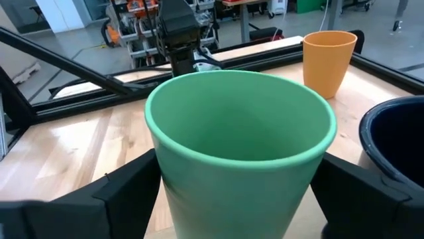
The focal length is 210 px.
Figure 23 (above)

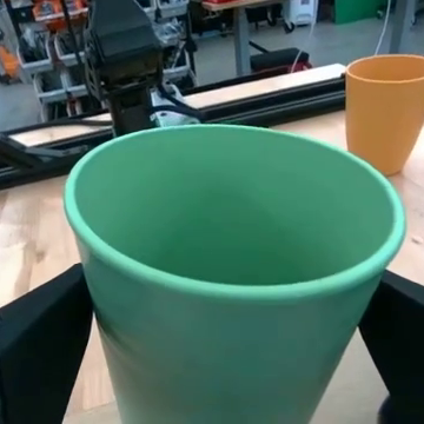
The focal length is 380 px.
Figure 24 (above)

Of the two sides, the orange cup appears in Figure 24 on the right.
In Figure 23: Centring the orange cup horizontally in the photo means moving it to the left.
